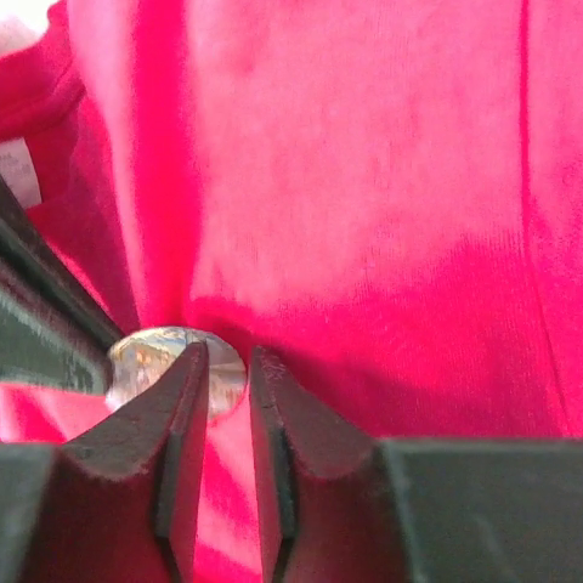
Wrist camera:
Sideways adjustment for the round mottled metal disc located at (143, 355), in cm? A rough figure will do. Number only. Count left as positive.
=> 2
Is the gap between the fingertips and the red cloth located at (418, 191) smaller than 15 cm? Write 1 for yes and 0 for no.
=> 1
